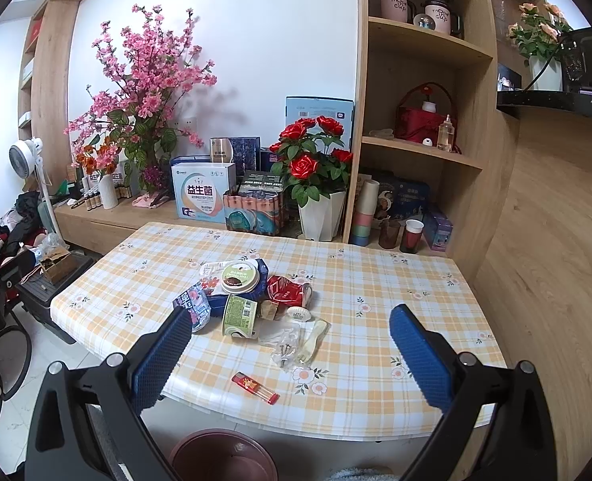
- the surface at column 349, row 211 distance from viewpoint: 750 millimetres
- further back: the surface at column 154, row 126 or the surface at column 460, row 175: The surface at column 154, row 126
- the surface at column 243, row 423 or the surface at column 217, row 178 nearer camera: The surface at column 243, row 423
